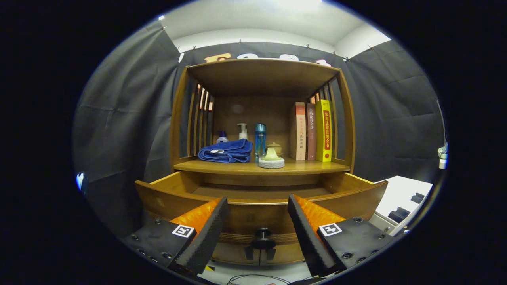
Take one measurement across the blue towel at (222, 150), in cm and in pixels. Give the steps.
Real size: about 19.6 cm
Opposite edges: (198, 151), (251, 150)
Apparent size = sqrt((251 - 198)^2 + (151 - 150)^2) = 53 px
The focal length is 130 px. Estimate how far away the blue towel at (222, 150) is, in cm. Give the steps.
Depth = focal length * real size / apparent size = 130 * 19.6 / 53 = 48.1 cm
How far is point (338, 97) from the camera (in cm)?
85.0
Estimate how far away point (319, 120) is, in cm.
46.6
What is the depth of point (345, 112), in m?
0.330
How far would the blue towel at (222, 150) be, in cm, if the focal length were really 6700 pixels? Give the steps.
Depth = focal length * real size / apparent size = 6700 * 19.6 / 53 = 2477.7 cm
